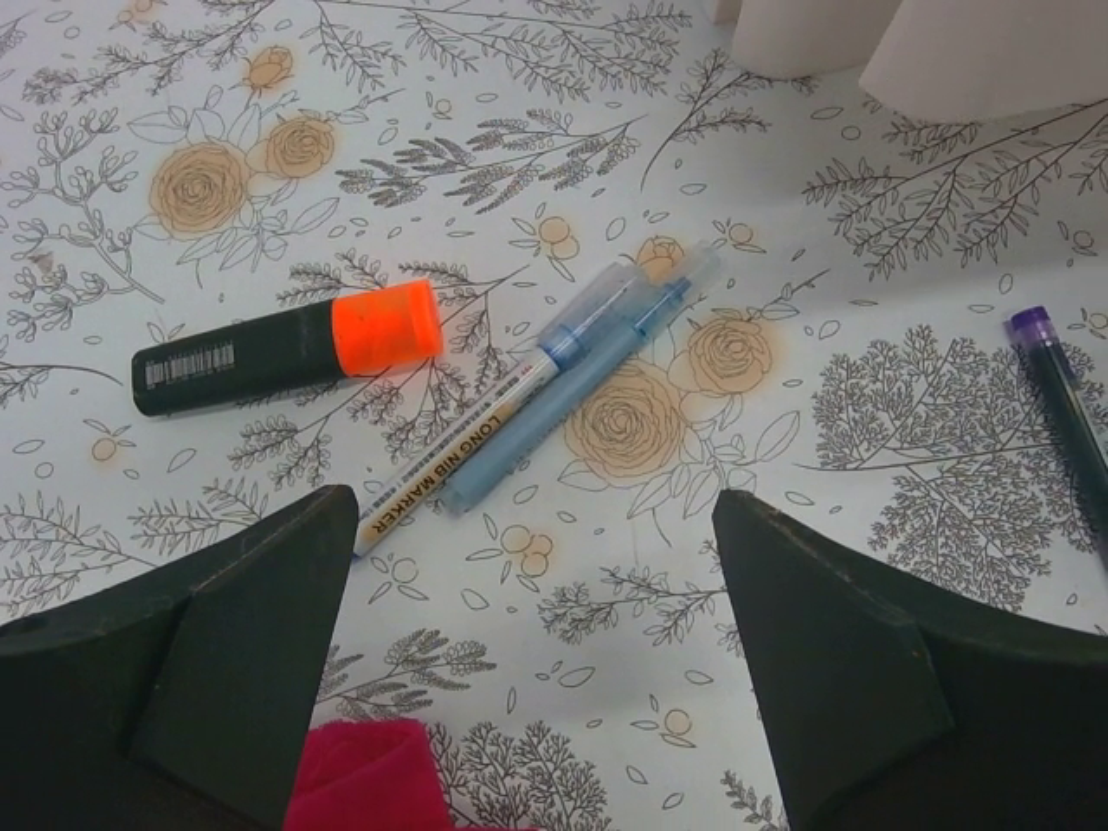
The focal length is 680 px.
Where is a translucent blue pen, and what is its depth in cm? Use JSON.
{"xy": [648, 307], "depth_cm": 21.8}
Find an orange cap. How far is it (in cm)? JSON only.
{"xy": [383, 328], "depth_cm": 21.8}
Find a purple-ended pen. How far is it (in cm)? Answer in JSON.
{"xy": [1070, 416], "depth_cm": 20.1}
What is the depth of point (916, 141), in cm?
23.3
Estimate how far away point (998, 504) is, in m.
0.204
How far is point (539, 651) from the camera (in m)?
0.206
